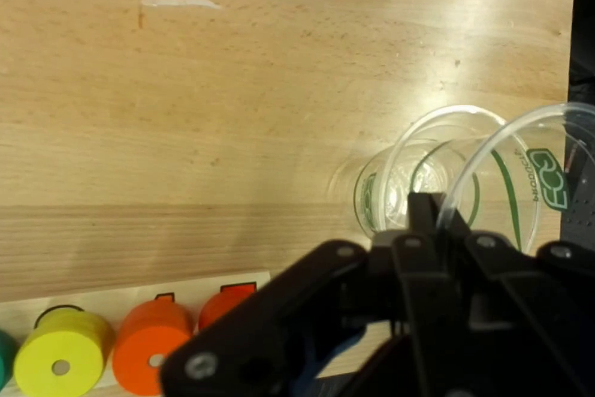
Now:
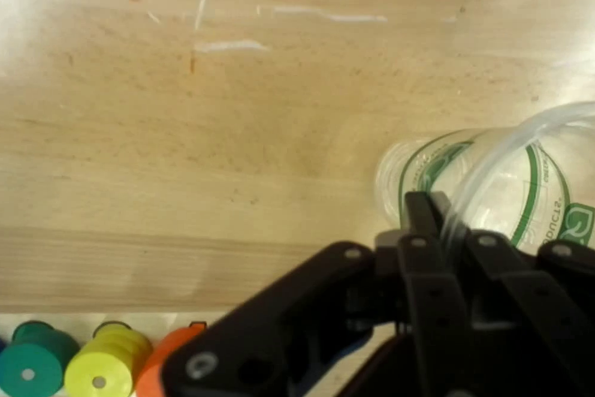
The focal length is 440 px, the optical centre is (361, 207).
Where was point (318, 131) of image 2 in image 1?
[275, 89]
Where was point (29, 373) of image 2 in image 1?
out of view
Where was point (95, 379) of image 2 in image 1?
[57, 365]
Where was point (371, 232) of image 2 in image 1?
[332, 188]
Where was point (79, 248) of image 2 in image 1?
[9, 227]
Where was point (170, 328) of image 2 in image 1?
[132, 304]
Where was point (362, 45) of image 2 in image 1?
[310, 9]
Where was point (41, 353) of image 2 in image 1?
out of view
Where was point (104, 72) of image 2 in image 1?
[36, 23]
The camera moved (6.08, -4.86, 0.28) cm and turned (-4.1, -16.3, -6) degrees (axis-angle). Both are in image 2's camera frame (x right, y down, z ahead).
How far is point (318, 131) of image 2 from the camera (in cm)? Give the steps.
In image 1: (275, 89)
Lens distortion: small
Without the rotation = (275, 89) rotated by (4.1, 16.3, 6) degrees = (415, 54)
Disparity in x = 415 − 318 = 97 px
Pixels from centre = 415 − 361 = 54 px
Depth = (focal length × move right − pixels from centre × move ahead) / disparity = (440 × 6.08 − 54 × 0.28) / 97 = (2675.2 − 15.12) / 97 = 2660.08 / 97 = 27.4 cm
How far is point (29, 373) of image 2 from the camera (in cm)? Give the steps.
In image 1: out of view, so can't triangulate
Depth ≈ 24.6 cm
